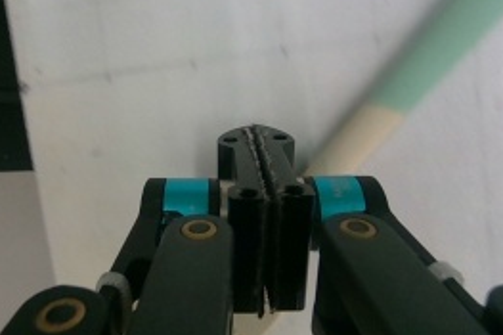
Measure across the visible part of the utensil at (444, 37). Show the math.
True span ≈ 1.3 cm
Edge pixels: (424, 17), (462, 55)
Apparent span = √((462 − 424)² + (55 − 17)²) = 54 px
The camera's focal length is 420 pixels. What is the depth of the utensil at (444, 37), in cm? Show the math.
Distance = focal length × true span / apparent span = 420 × 1.3 / 54 = 10.1 cm
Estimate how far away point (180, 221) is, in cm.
6.9
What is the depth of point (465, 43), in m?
0.104
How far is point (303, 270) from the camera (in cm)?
7.6
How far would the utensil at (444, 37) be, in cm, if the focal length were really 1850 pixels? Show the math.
Distance = focal length × true span / apparent span = 1850 × 1.3 / 54 = 44.5 cm
